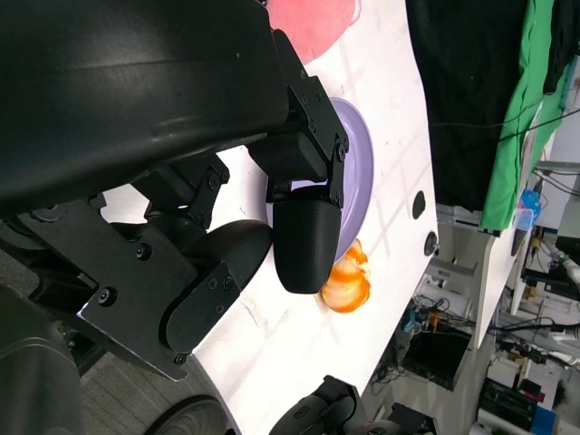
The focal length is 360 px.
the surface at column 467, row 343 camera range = 257.8 centimetres
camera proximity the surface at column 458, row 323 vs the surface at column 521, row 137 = The surface at column 521, row 137
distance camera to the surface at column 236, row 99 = 7.8 centimetres
